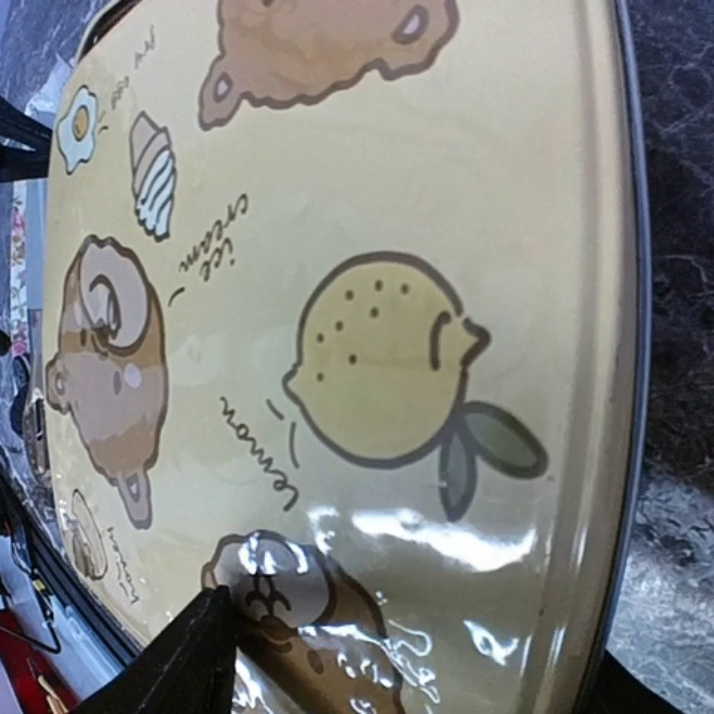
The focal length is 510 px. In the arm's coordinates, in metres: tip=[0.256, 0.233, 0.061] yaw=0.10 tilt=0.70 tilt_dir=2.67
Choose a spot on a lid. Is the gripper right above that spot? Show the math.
Lid: pixel (342, 316)
Spot straight below the gripper: (374, 616)
Offset right in the picture: about 0.005 m (measured parallel to the ground, though from here the point appears left of the landing spot)
Offset up in the picture: about 0.059 m
Picture right, in the arm's axes = (cos(yaw), sin(yaw)) = (cos(0.10), sin(0.10)) = (0.995, 0.100)
Picture up, in the arm's axes = (-sin(yaw), cos(yaw)) = (-0.100, 0.995)
Move = offset right * picture right + offset up * picture up = 0.005 * (0.995, 0.100) + 0.059 * (-0.100, 0.995) = (-0.001, 0.059) m
Goal = tip + move = (0.256, 0.233) + (-0.001, 0.059) = (0.255, 0.292) m
Distance to move = sqrt((-0.001)^2 + 0.059^2) = 0.059 m
Lined up (within 0.02 m)? 0.059 >= 0.02, so no
